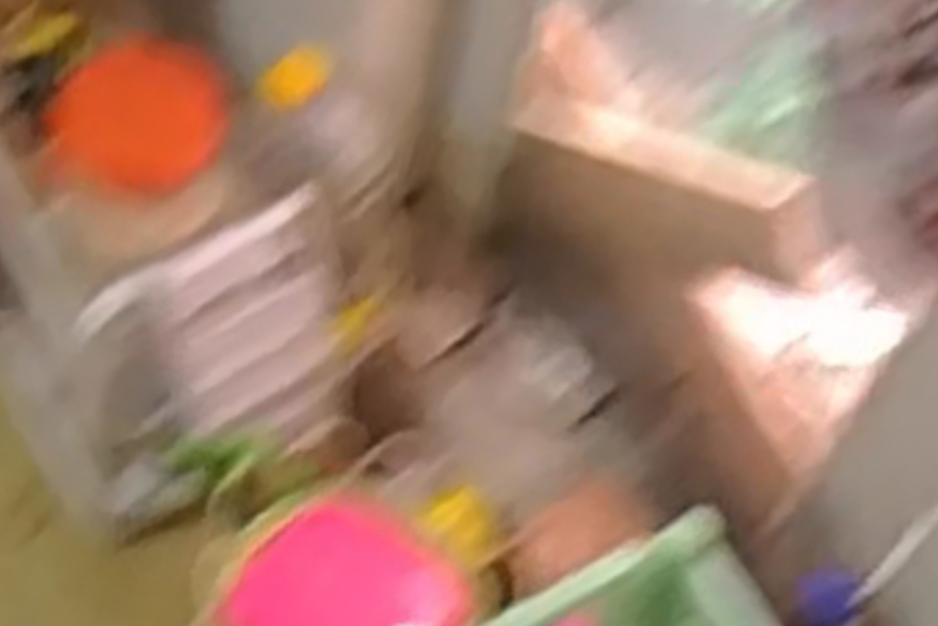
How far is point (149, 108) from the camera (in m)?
1.21
